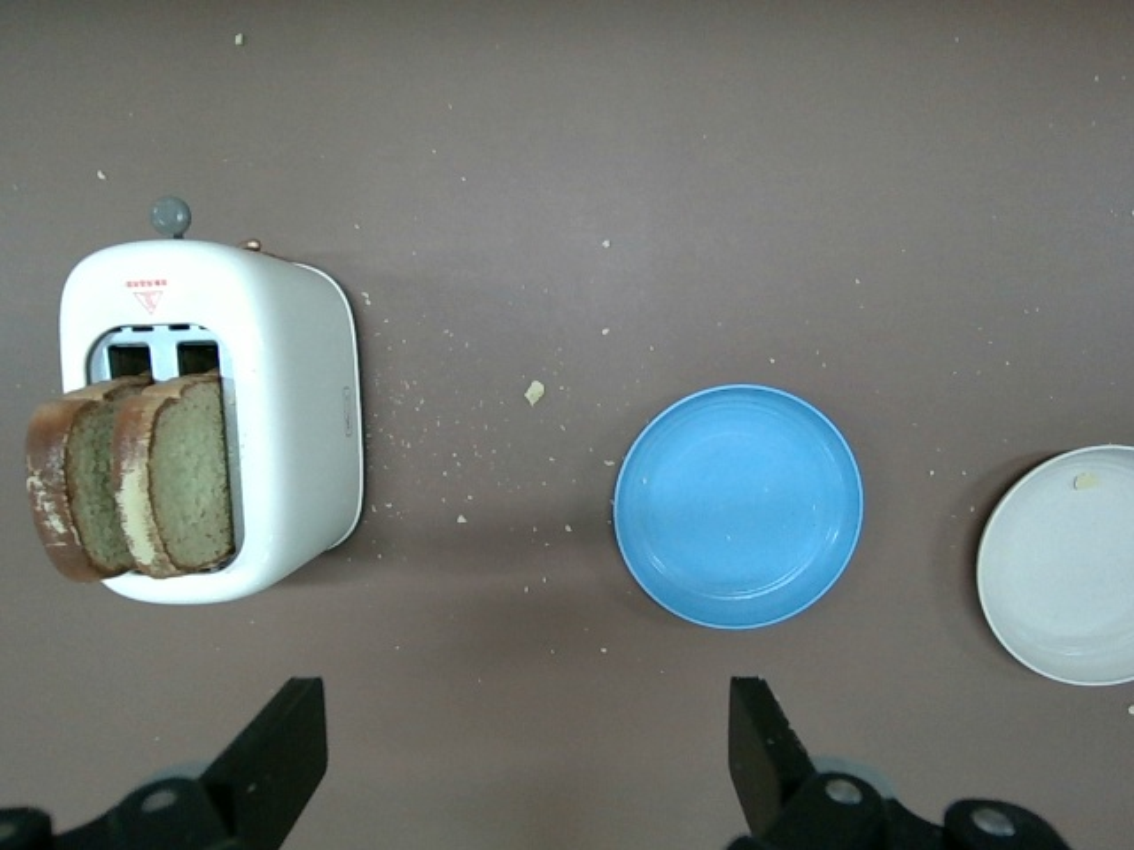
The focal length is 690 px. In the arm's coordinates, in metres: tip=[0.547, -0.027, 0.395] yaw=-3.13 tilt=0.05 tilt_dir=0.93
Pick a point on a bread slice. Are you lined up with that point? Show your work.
Bread slice: at (73, 425)
Going straight down, the gripper lands at: (575, 446)
Offset right in the image ≈ -0.246 m
Offset up in the image ≈ 0.048 m
Image right, in the arm's axes = (cos(yaw), sin(yaw)) = (cos(-3.13), sin(-3.13)) = (-1.000, -0.012)
Image up, in the arm's axes = (-sin(yaw), cos(yaw)) = (0.012, -1.000)
Move = offset right · image right + offset up · image up = -0.246 · (-1.000, -0.012) + 0.048 · (0.012, -1.000) = (0.247, -0.045) m
Goal = tip + move = (0.547, -0.027) + (0.247, -0.045) = (0.794, -0.072) m
Distance to move = √(0.247² + (-0.045)²) = 0.251 m
Lined up (within 0.02 m)? 0.251 ≥ 0.02, so no
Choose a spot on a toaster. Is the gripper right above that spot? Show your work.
Toaster: at (167, 309)
Going straight down, the gripper lands at: (575, 446)
Offset right in the image ≈ -0.232 m
Offset up in the image ≈ 0.109 m
Image right, in the arm's axes = (cos(yaw), sin(yaw)) = (cos(-3.13), sin(-3.13)) = (-1.000, -0.012)
Image up, in the arm's axes = (-sin(yaw), cos(yaw)) = (0.012, -1.000)
Move = offset right · image right + offset up · image up = -0.232 · (-1.000, -0.012) + 0.109 · (0.012, -1.000) = (0.233, -0.106) m
Goal = tip + move = (0.547, -0.027) + (0.233, -0.106) = (0.780, -0.133) m
Distance to move = √(0.233² + (-0.106)²) = 0.256 m
Lined up (within 0.02 m)? 0.256 ≥ 0.02, so no
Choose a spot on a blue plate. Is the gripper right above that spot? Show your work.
Blue plate: at (737, 494)
Going straight down, the gripper lands at: (575, 446)
Offset right in the image ≈ 0.134 m
Offset up in the image ≈ -0.043 m
Image right, in the arm's axes = (cos(yaw), sin(yaw)) = (cos(-3.13), sin(-3.13)) = (-1.000, -0.012)
Image up, in the arm's axes = (-sin(yaw), cos(yaw)) = (0.012, -1.000)
Move = offset right · image right + offset up · image up = 0.134 · (-1.000, -0.012) + (-0.043) · (0.012, -1.000) = (-0.135, 0.041) m
Goal = tip + move = (0.547, -0.027) + (-0.135, 0.041) = (0.412, 0.014) m
Distance to move = √((-0.135)² + 0.041²) = 0.141 m
Lined up (within 0.02 m)? 0.141 ≥ 0.02, so no
